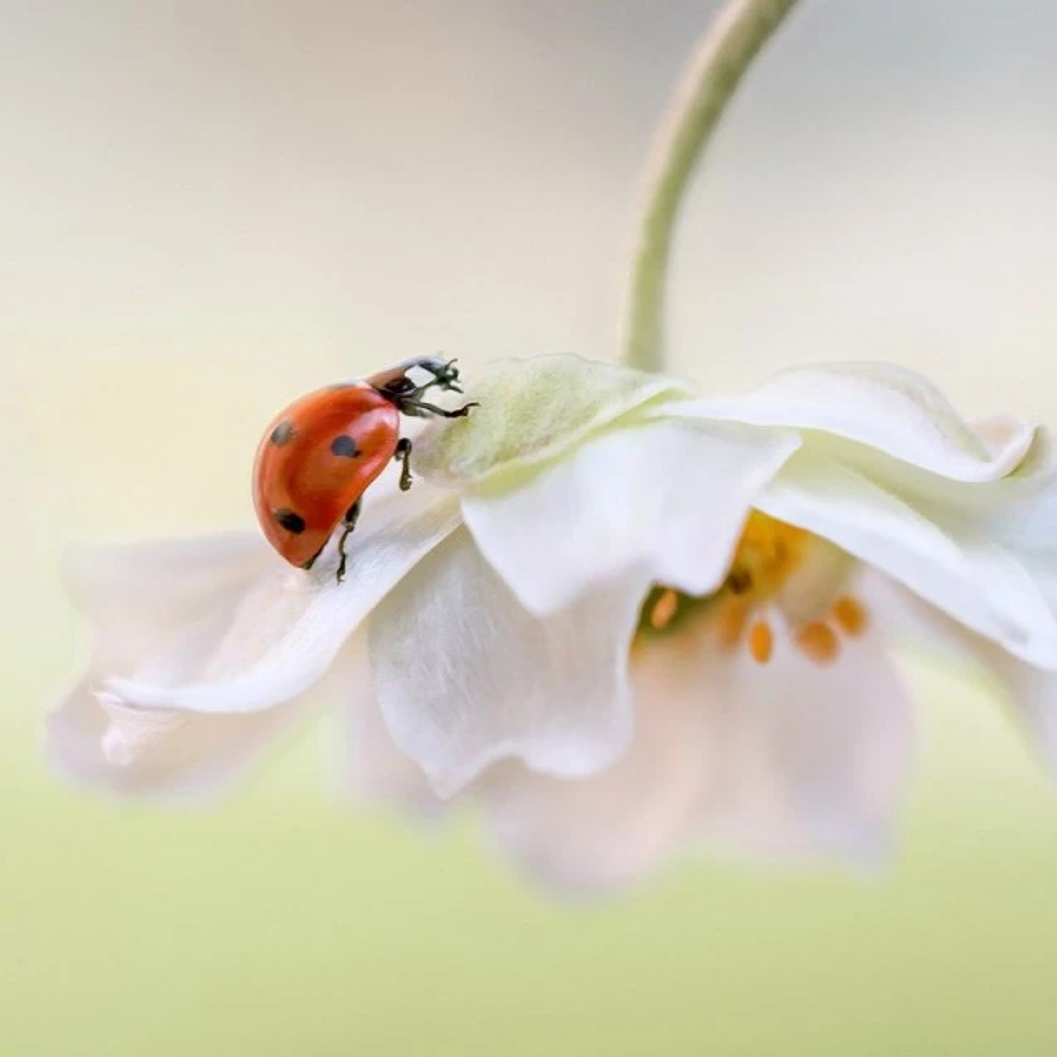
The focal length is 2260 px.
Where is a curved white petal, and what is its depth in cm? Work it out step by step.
Location: (872, 417)
Opposite edges: (663, 407), (1029, 446)
Span in the image = sqrt((1029 - 663)^2 + (446 - 407)^2) = 368 px
Real span: about 1.1 cm
Depth = focal length * real span / span in the image = 2260 * 1.1 / 368 = 6.8 cm
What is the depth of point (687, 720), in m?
0.080
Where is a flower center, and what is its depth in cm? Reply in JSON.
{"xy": [770, 595], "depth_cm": 7.8}
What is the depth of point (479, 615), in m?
0.065
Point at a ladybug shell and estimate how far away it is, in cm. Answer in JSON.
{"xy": [321, 466], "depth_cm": 6.8}
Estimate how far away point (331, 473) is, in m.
0.068
